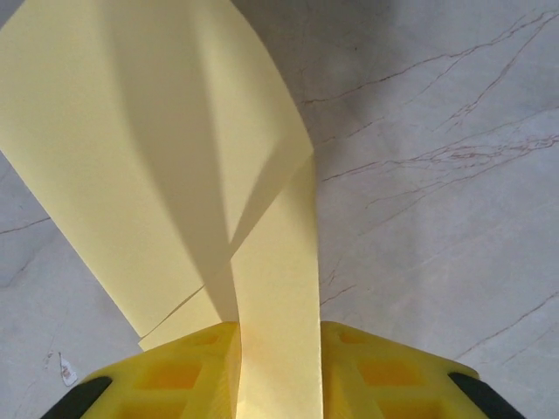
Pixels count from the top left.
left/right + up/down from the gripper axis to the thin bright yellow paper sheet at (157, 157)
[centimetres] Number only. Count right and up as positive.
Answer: (-3.6, 4.2)
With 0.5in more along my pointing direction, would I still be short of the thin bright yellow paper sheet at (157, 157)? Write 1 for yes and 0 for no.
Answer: 1
